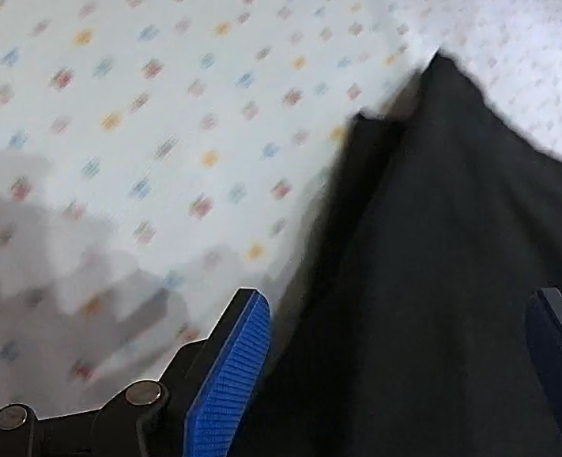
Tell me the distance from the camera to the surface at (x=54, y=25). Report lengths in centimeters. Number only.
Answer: 19.2
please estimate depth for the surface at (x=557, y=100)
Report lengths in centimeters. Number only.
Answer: 40.7
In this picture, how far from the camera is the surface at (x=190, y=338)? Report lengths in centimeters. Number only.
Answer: 18.2
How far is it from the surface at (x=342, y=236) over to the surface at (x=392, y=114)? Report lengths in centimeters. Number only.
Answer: 9.4
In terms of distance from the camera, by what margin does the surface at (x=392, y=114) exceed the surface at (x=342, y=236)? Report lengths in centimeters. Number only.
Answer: 4.9
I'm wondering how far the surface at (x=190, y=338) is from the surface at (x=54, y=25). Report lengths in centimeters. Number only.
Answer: 14.6
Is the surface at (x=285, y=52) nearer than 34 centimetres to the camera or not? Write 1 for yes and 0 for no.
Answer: 1
